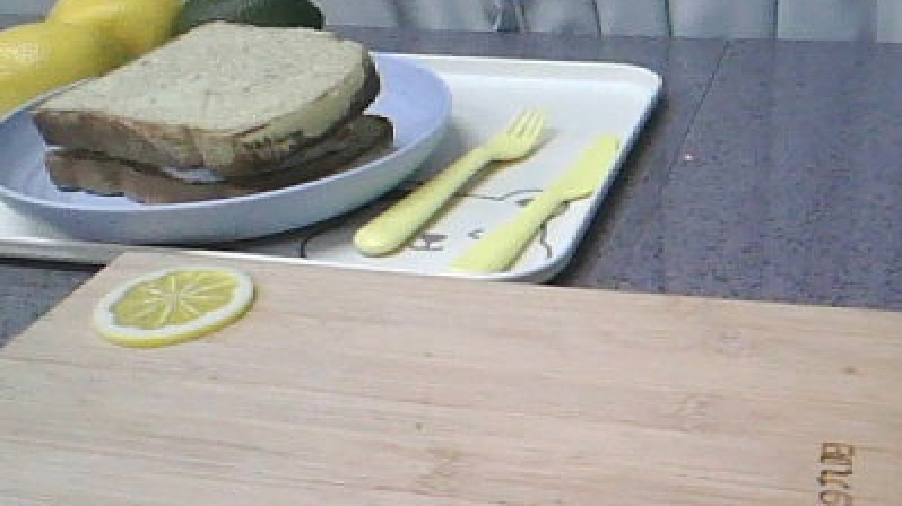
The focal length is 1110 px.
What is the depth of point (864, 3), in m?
0.72
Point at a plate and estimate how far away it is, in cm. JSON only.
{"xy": [417, 100], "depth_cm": 62.3}
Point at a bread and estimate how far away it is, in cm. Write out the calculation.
Pixel: (224, 100)
Endpoints: (68, 88), (363, 110)
Size in pixels = sqrt((363 - 68)^2 + (110 - 88)^2) = 296 px
Actual size: about 14.1 cm
Distance = focal length * actual size / size in pixels = 1110 * 14.1 / 296 = 52.9 cm
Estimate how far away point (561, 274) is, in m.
0.48
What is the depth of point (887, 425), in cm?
35.0
